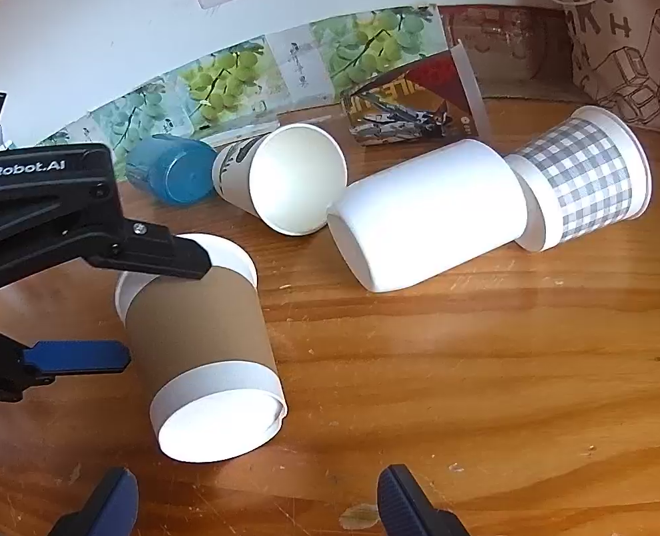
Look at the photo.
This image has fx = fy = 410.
Let me know the depth of the cup @ [202, 346]. Measure in inches. Roughly is fine. Tell me briefly. Roughly 6 inches.
What is the depth value of the point at [23, 274]? Measure in inches. Roughly is fine. Tell me briefly. 4 inches.
How far does the point at [414, 318] lie from the point of view of this shot? Measure in inches. Roughly is fine. Answer in a sentence. The camera is 8 inches from the point at [414, 318].
What's the distance from my viewpoint to the point at [113, 233]? Measure in inches. Roughly is fine. Answer in a sentence. I'd estimate 5 inches.
Please estimate how far the point at [414, 318] lies from the cup @ [202, 346]. Measure in inches. Roughly is fine. Tell me briefly. ~4 inches
What's the straight distance from the point at [376, 330] over to the point at [587, 309]? Measure in inches. Roughly is fine. Tell me briefly. Close to 4 inches.
Please estimate how far the point at [23, 274] lies from the point at [458, 442]. Measure in inches. Roughly is fine. Answer in a sentence. My estimate is 7 inches.
